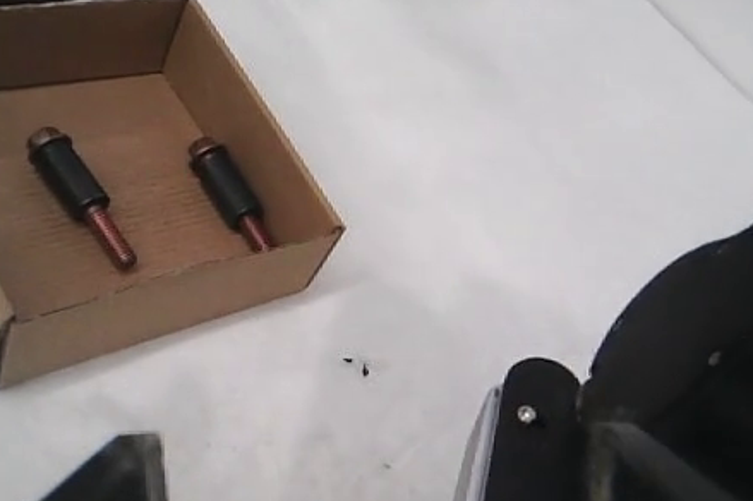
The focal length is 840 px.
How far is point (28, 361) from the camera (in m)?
0.31
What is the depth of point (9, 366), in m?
0.31
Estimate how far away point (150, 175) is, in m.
0.41
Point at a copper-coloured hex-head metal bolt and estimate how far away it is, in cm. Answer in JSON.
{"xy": [54, 156], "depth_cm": 37.7}
